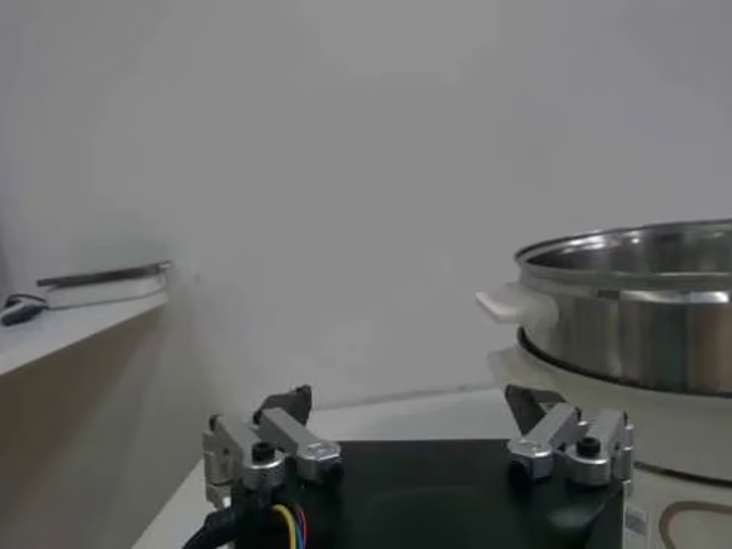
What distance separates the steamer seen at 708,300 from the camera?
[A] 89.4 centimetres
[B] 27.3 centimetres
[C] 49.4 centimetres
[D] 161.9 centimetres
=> [B]
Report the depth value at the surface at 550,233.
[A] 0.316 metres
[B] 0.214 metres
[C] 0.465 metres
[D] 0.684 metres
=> [D]
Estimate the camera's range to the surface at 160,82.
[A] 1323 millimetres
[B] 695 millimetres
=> [B]
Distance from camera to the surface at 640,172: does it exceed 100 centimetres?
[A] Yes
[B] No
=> [B]
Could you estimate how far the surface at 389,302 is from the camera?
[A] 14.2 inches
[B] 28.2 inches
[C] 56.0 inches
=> [B]
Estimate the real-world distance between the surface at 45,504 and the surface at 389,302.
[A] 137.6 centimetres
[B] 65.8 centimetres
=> [B]
